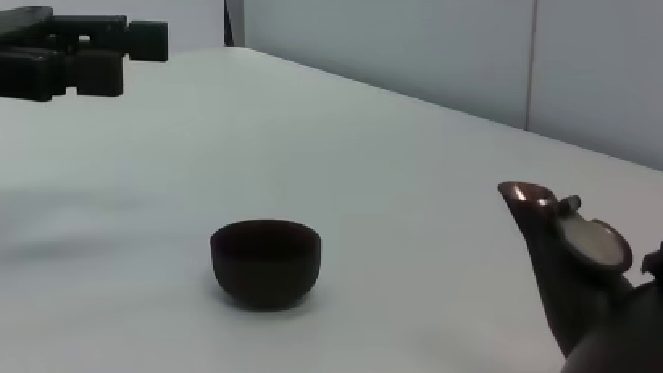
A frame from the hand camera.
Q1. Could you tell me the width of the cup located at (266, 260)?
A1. Roughly 48 millimetres

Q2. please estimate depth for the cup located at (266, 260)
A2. Roughly 432 millimetres

